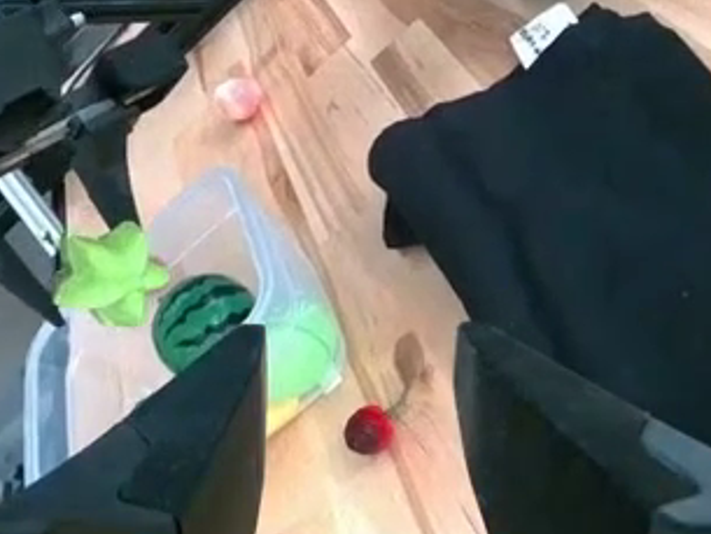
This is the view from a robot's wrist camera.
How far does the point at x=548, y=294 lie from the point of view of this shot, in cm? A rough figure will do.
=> Maybe 33 cm.
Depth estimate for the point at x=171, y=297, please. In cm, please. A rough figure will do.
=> It's about 41 cm away.
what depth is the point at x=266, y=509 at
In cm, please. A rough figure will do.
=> Estimated at 39 cm.
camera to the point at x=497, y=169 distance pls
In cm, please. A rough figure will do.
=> Depth: 37 cm.
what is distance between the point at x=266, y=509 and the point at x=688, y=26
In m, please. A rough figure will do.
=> Around 0.31 m.
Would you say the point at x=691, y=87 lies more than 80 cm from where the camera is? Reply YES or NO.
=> NO
